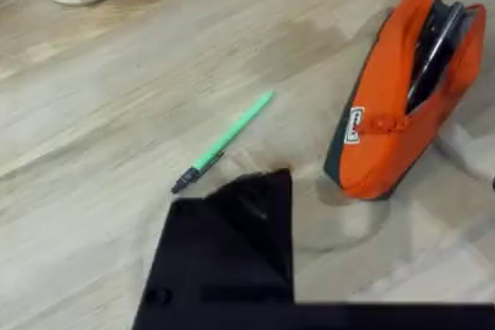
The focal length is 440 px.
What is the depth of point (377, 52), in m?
0.442
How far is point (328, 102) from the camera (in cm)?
48.3
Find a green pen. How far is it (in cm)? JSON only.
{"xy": [213, 155], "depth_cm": 45.6}
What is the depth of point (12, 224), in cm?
43.5
